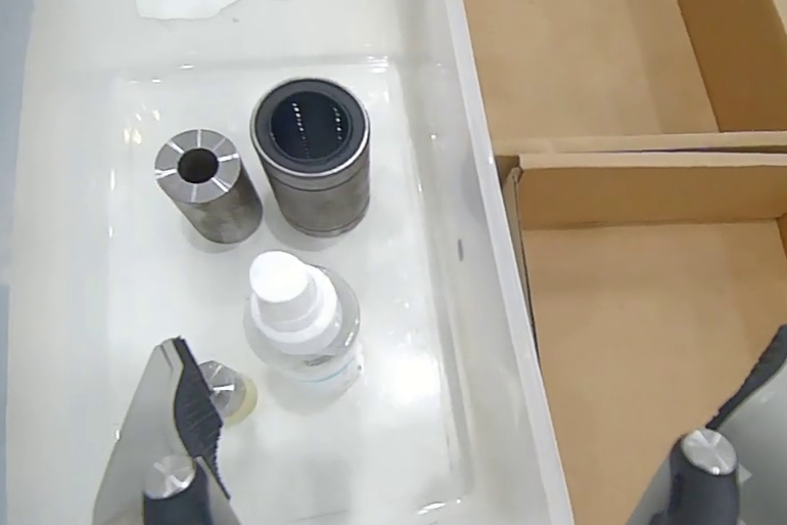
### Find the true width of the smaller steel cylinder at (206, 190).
Approx. 0.036 metres

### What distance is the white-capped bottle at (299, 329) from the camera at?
Approx. 0.144 metres

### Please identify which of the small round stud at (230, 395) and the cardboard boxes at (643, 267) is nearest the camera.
The small round stud

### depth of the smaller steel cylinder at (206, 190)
Approx. 0.219 metres

